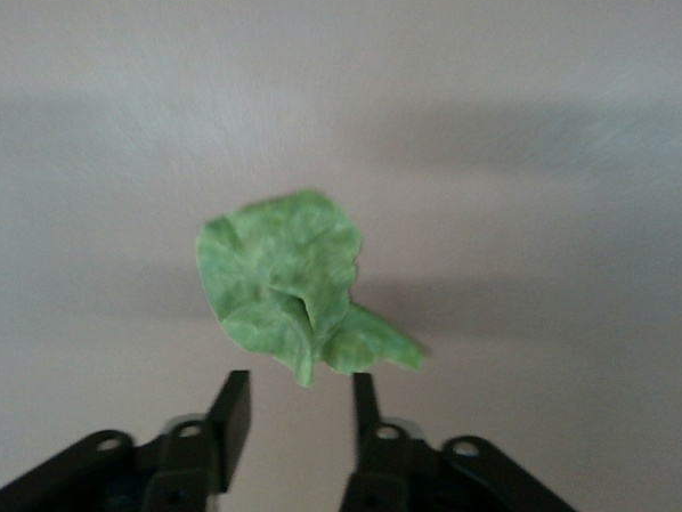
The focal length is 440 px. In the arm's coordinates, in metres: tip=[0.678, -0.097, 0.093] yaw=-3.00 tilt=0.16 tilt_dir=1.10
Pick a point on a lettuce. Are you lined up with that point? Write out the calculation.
Lettuce: pixel (284, 283)
Spot straight below the gripper: (323, 318)
Gap right in the image ~ -0.021 m
Gap up in the image ~ 0.020 m
Image right, in the arm's axes = (cos(yaw), sin(yaw)) = (cos(-3.00), sin(-3.00)) = (-0.990, -0.141)
Image up, in the arm's axes = (-sin(yaw), cos(yaw)) = (0.141, -0.990)
Move = gap right * image right + gap up * image up = -0.021 * (-0.990, -0.141) + 0.020 * (0.141, -0.990) = (0.024, -0.017) m
Target = tip + move = (0.678, -0.097) + (0.024, -0.017) = (0.702, -0.114) m
Length of the move = sqrt(0.024**2 + (-0.017)**2) = 0.029 m
Lined up (within 0.02 m)? 0.029 >= 0.02, so no
